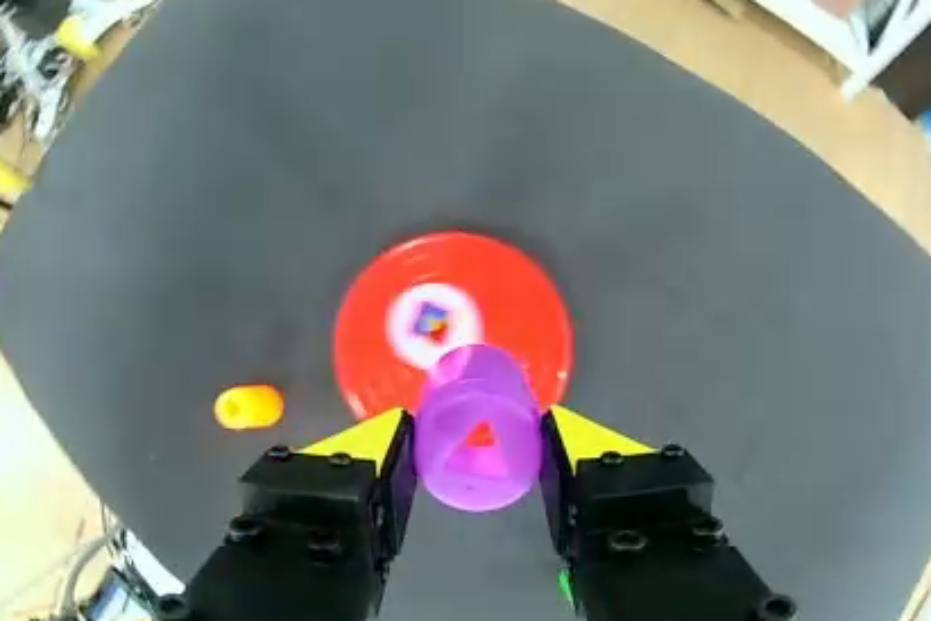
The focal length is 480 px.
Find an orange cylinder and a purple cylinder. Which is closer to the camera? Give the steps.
Orange cylinder: pixel (245, 404), depth: about 28.5 cm
Purple cylinder: pixel (479, 415), depth: about 10.5 cm
Comparison: 10.5 < 28.5
Closer: purple cylinder
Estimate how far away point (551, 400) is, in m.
0.324
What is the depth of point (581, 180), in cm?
39.2
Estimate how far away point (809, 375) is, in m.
0.348
